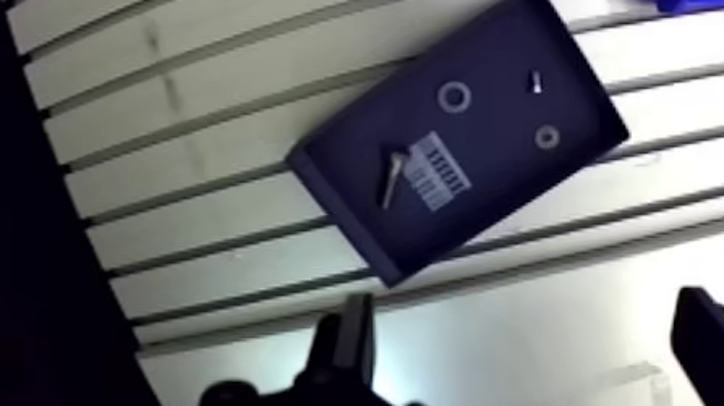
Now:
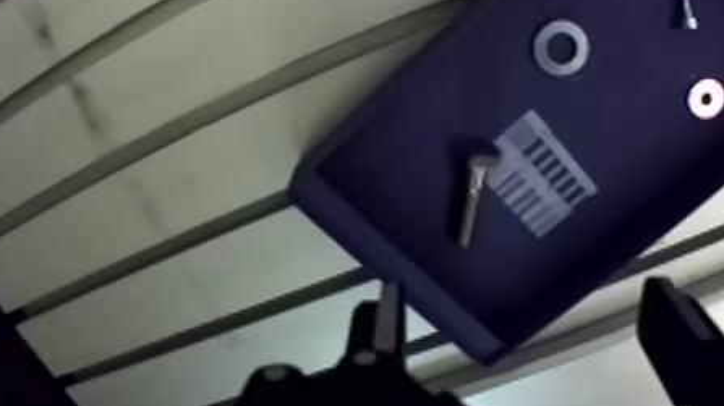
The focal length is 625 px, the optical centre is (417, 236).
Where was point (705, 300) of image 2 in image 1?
[543, 271]
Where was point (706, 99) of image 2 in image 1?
[547, 137]
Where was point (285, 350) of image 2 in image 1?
[266, 267]
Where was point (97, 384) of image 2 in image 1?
[131, 279]
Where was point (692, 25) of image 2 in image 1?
[538, 90]
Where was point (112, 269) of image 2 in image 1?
[163, 198]
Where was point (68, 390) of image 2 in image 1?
[111, 281]
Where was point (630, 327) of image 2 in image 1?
[491, 283]
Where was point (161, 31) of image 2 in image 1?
[227, 55]
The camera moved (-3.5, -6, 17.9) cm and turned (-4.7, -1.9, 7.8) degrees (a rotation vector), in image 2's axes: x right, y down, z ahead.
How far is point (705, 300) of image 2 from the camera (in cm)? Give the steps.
Same point in image 1: (543, 271)
Lens distortion: too large to triangulate
Estimated depth ≈ 29.7 cm
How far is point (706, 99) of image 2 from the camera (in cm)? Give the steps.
Same point in image 1: (547, 137)
Lens distortion: too large to triangulate
Estimated depth ≈ 25.3 cm
